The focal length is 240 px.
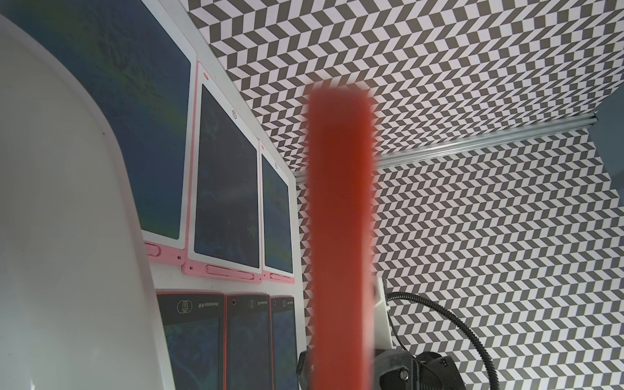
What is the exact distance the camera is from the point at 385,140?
726 millimetres

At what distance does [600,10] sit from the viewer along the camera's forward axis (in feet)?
1.43

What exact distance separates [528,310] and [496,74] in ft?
1.93

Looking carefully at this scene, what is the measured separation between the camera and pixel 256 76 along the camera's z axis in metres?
0.47

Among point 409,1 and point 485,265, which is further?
point 485,265

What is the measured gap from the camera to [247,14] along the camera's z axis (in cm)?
36.7

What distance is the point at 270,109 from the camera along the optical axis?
0.55m

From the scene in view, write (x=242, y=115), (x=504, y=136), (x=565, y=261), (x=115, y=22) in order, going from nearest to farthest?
(x=115, y=22), (x=242, y=115), (x=565, y=261), (x=504, y=136)

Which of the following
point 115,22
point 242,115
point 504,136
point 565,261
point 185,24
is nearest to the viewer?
point 115,22

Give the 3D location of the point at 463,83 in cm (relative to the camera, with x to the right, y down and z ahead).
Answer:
(34.8, -23.9, 56.0)

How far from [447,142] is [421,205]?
0.661ft

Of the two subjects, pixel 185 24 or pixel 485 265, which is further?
pixel 485 265

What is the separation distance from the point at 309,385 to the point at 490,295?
83.3 centimetres

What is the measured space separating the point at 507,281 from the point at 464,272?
111 millimetres

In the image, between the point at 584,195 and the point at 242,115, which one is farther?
the point at 584,195

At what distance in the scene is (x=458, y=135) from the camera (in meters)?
0.74

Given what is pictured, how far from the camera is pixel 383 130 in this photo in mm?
675

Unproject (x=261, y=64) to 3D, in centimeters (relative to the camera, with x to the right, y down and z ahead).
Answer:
(-9.0, -21.8, 44.4)

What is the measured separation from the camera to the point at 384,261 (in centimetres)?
76.3

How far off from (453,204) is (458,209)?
0.061 ft

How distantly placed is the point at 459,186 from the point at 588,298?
1.360 feet

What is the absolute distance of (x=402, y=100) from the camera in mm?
587

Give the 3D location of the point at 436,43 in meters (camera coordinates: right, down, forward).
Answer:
(0.235, -0.268, 0.466)
